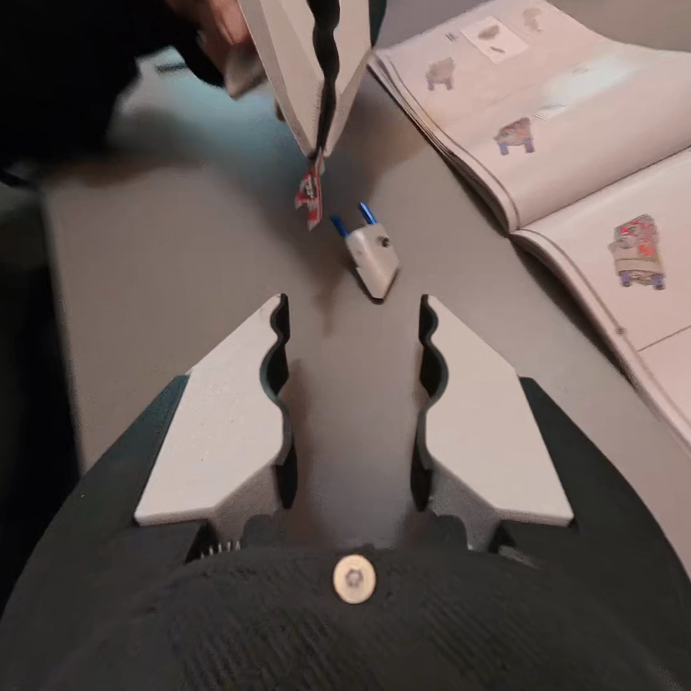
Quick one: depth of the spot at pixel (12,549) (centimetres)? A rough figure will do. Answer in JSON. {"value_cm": 19}
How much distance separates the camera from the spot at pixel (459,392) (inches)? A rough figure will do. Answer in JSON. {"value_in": 3}
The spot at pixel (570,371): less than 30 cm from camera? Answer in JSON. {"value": true}
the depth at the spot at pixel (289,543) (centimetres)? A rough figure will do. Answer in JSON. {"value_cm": 16}
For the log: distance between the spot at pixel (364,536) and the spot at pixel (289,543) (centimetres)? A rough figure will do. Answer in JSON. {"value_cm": 3}
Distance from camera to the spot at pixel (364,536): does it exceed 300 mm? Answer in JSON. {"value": false}
